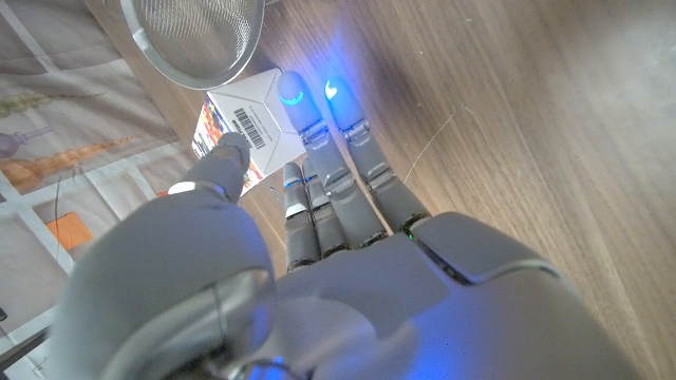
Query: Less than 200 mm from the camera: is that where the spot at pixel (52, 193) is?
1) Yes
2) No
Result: 2) No
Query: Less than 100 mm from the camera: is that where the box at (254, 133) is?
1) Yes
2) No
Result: 2) No
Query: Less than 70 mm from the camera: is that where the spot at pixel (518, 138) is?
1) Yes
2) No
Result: 2) No
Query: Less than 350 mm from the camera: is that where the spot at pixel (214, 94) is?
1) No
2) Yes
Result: 2) Yes
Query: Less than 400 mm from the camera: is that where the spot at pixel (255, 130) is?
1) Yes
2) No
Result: 1) Yes
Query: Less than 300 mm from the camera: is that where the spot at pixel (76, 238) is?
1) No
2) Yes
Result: 1) No
